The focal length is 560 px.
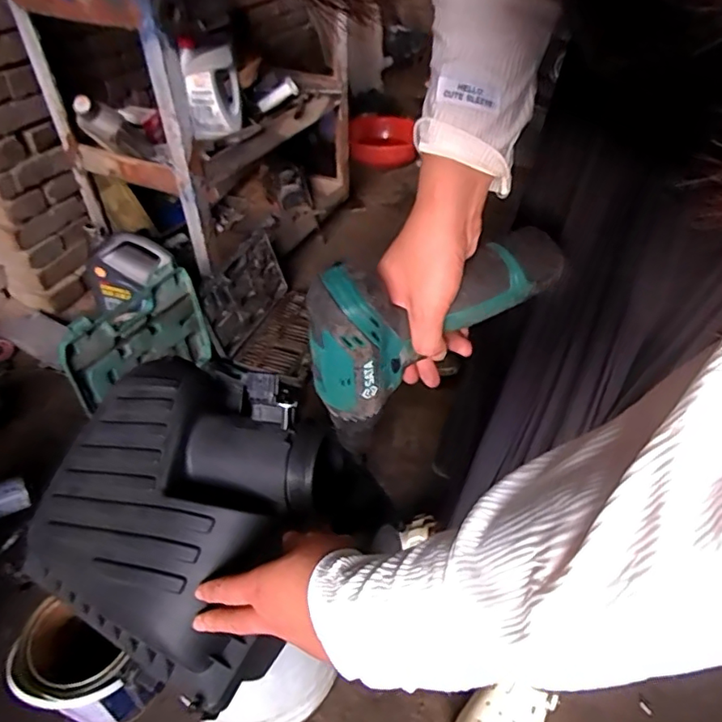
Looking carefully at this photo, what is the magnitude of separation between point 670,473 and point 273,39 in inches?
109.09

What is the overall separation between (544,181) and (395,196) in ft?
5.513

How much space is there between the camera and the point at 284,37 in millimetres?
2522

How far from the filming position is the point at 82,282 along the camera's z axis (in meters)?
1.553

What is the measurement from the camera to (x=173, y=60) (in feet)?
3.401

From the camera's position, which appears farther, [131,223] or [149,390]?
[131,223]

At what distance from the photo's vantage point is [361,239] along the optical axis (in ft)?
6.257

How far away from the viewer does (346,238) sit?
1.891 m

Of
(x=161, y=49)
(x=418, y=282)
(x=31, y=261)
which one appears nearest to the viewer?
(x=418, y=282)

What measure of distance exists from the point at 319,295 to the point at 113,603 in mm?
308

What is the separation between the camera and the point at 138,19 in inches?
39.68

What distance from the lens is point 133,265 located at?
1308mm

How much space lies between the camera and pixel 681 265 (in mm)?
451

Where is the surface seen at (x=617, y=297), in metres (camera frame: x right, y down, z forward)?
(0.224, -0.055, 0.488)

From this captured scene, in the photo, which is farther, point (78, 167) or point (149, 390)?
point (78, 167)

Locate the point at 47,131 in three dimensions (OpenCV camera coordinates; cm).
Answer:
(-75.9, -55.5, 135.3)

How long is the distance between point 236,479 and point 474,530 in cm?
28.2

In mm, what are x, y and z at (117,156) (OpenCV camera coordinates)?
(-538, -452, 1237)

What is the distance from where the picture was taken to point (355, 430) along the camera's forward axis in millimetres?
445

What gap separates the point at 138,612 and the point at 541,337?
1.425ft

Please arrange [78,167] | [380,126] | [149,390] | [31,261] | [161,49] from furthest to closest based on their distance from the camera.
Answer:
1. [380,126]
2. [31,261]
3. [78,167]
4. [161,49]
5. [149,390]

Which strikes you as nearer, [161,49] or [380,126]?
[161,49]

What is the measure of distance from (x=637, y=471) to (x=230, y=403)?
417mm
